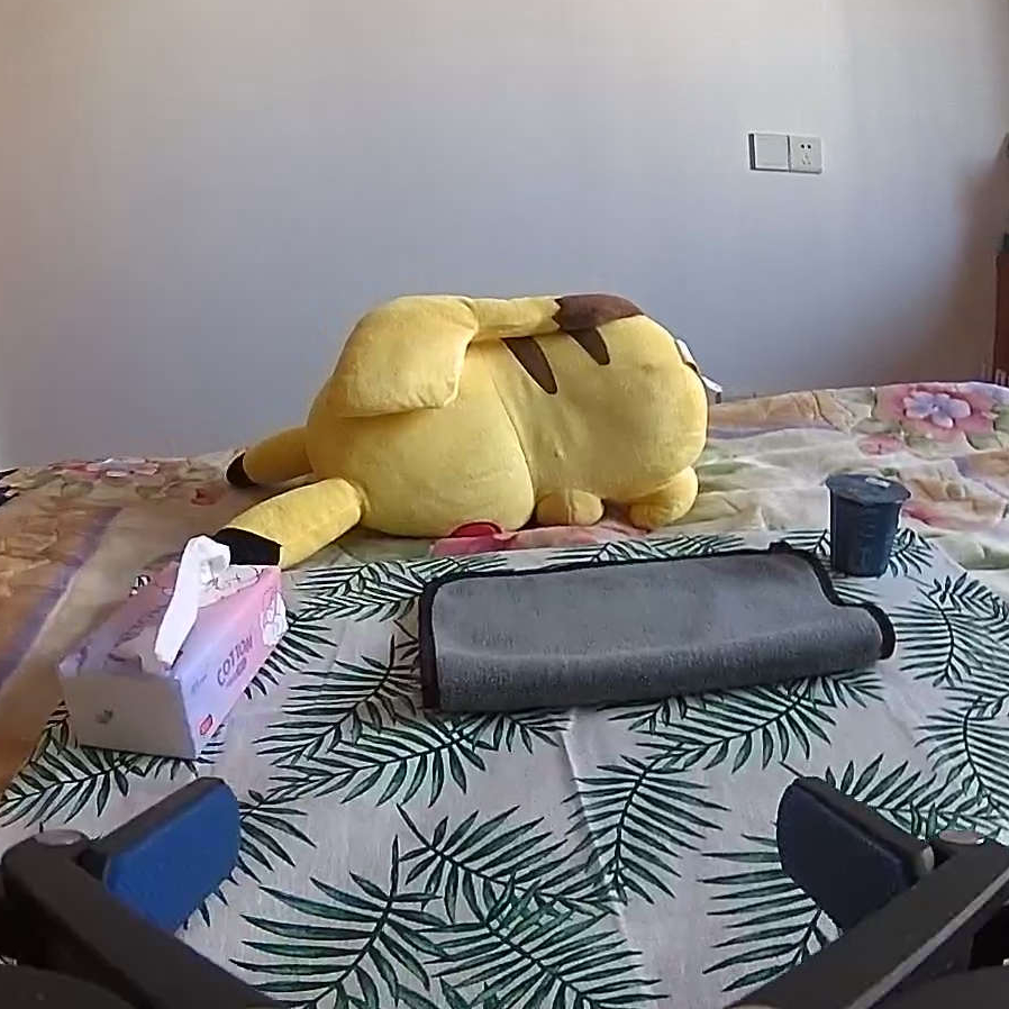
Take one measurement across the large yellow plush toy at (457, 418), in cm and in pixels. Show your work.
Real size ≈ 21.2 cm
Endpoints: (445, 296), (469, 524)
Size in pixels = sqrt((469 - 445)^2 + (524 - 296)^2) = 229 px
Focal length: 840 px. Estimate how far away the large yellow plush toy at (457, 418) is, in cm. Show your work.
Depth = focal length * real size / size in pixels = 840 * 21.2 / 229 = 77.8 cm
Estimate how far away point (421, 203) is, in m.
1.55
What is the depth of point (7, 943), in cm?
8.3
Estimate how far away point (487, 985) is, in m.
0.29
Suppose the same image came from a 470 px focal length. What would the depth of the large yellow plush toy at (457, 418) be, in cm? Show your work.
Depth = focal length * real size / size in pixels = 470 * 21.2 / 229 = 43.5 cm
